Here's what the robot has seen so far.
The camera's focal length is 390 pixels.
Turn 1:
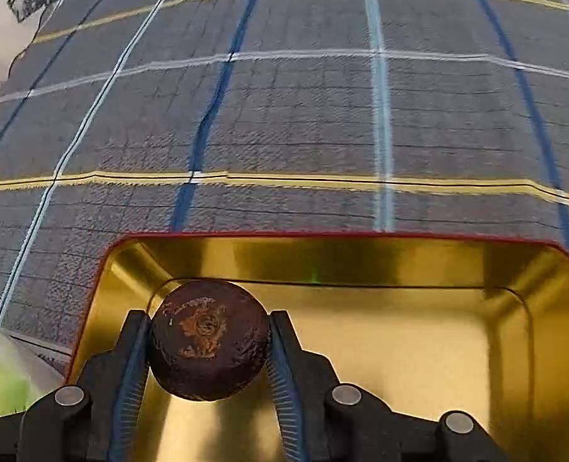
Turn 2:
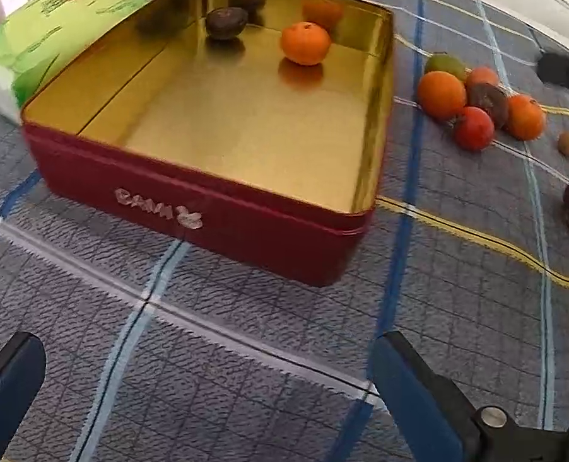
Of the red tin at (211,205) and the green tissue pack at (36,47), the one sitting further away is the green tissue pack.
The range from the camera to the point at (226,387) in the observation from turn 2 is 14.7cm.
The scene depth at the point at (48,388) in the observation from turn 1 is 11.6cm.
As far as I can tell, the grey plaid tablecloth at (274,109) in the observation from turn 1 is 22.5cm from the camera.
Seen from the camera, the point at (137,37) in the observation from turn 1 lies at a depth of 30.0cm.
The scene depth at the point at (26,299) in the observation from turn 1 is 18.5cm.
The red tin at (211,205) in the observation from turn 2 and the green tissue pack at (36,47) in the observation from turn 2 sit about 16.2cm from each other.
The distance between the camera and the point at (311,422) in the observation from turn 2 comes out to 14.4cm.
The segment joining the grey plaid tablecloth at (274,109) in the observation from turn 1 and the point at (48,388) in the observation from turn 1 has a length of 18.9cm.
